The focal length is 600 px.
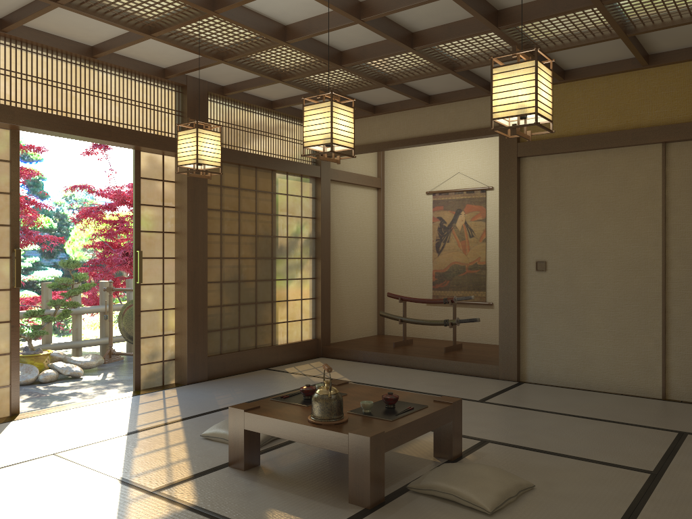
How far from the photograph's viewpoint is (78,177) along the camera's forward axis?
11.3 m

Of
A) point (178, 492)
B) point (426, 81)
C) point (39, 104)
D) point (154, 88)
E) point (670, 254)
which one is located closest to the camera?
point (178, 492)

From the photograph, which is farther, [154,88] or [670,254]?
[154,88]

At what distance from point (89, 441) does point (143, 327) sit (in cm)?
178

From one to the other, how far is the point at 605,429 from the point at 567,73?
3.27 m

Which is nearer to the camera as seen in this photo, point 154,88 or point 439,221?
point 154,88

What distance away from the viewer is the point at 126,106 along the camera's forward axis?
17.6ft

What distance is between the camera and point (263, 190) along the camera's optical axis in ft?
22.1

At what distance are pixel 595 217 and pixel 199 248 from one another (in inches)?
149

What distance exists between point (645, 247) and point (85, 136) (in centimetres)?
490

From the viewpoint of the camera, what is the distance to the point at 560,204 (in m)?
5.75

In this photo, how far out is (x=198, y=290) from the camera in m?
5.90

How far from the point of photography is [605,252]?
5.51 metres

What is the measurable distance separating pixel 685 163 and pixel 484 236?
2804 mm

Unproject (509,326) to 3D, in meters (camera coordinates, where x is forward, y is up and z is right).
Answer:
(5.97, -0.67, 1.63)

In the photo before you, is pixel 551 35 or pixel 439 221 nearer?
pixel 551 35

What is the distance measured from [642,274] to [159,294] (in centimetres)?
446

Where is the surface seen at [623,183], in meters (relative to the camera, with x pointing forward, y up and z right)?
(5.42, 0.69, 2.51)

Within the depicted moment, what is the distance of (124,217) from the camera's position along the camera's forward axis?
984cm

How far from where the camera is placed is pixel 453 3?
4275 millimetres

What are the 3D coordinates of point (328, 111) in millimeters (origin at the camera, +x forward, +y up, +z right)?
(3393, 836, -101)

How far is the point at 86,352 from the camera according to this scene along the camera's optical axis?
913 centimetres

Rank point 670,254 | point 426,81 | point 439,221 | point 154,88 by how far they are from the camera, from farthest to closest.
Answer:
1. point 439,221
2. point 426,81
3. point 154,88
4. point 670,254
